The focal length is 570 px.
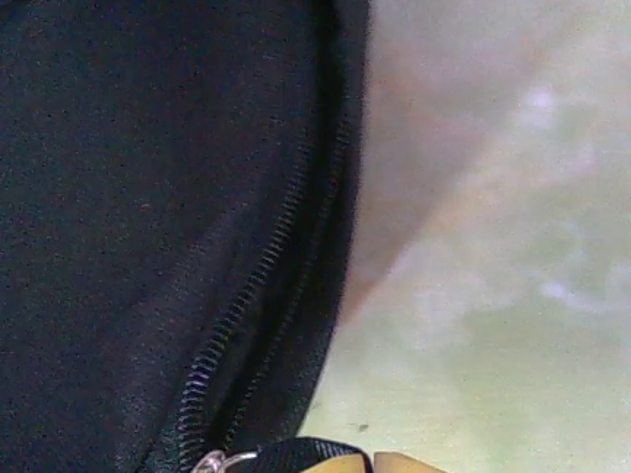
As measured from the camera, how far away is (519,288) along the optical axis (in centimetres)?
17.3

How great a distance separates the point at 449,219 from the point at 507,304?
0.108 feet

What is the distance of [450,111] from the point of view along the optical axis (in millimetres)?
192

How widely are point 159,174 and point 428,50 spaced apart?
0.10 m

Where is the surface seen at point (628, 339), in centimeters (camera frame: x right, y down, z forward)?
(9.3, 3.1, 16.0)

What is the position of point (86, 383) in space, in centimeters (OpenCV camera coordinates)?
(-6.4, 4.1, 16.2)

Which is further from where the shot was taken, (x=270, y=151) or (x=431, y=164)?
(x=431, y=164)

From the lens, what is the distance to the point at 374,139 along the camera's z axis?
0.647ft

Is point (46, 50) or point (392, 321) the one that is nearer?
point (392, 321)

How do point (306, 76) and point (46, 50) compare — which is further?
point (46, 50)

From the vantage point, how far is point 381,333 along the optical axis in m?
0.18

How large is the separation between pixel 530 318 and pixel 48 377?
0.14 metres

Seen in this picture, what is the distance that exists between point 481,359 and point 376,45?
115mm

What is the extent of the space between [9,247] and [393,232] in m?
0.12

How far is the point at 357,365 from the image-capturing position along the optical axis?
181 millimetres

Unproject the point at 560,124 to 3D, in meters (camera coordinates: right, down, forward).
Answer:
(0.080, -0.036, 0.180)

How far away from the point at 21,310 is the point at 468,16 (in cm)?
17.5

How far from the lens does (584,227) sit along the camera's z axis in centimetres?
17.1

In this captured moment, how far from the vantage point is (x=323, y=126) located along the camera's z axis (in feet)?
0.54

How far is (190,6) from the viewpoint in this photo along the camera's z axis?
19.7 centimetres

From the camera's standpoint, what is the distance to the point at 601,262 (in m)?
0.17
